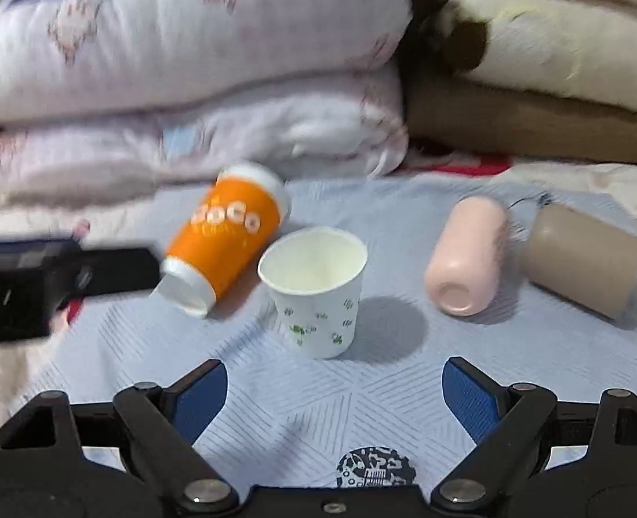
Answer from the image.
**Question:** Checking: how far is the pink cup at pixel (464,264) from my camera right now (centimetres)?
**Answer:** Roughly 31.9 centimetres.

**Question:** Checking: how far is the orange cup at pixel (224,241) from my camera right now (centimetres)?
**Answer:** Roughly 36.3 centimetres.

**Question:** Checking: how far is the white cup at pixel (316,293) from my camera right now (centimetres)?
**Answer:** Roughly 27.2 centimetres.

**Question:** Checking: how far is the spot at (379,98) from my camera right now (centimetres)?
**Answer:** Roughly 50.5 centimetres.

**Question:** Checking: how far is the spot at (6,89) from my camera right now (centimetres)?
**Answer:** Roughly 44.0 centimetres.

